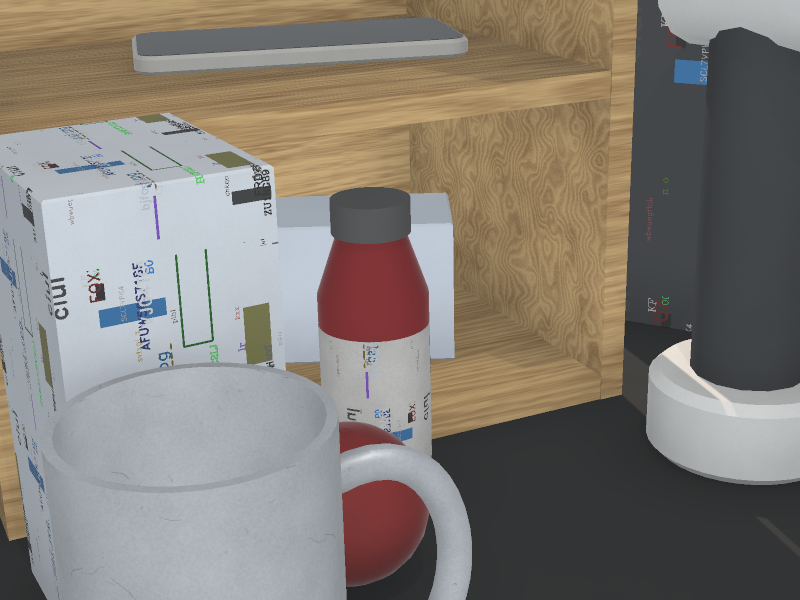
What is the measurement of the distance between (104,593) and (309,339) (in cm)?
29.9

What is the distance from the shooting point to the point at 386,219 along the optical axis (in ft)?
1.526

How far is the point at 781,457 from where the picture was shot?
0.505 meters

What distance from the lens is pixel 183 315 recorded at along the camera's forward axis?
1.208 feet

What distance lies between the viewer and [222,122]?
0.472 m

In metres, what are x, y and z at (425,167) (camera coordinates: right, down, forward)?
(0.014, -0.074, 0.718)

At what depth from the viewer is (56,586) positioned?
0.427 meters

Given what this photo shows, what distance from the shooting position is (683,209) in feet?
2.115

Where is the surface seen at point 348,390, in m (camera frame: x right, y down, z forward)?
(-0.019, 0.034, 0.483)

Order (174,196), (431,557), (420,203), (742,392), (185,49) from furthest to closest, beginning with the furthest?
(420,203) → (185,49) → (742,392) → (431,557) → (174,196)

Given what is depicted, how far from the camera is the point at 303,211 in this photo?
609mm

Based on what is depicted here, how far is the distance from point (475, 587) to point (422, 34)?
0.855 feet

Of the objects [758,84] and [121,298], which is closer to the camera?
[121,298]

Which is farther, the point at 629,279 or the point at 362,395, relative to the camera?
the point at 629,279

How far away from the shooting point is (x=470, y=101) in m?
0.514

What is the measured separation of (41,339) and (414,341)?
0.505 feet

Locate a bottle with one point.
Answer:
(376,317)

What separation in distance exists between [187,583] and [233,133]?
214 mm
